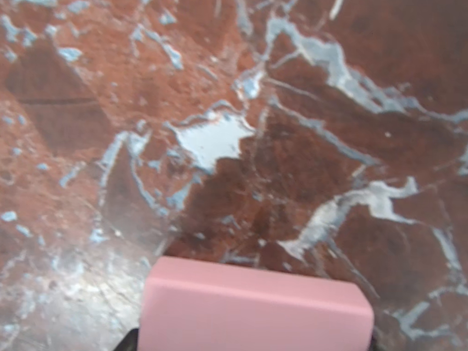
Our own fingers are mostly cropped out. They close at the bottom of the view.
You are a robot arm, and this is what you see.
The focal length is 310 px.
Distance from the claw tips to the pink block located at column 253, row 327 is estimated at 1.9 cm.
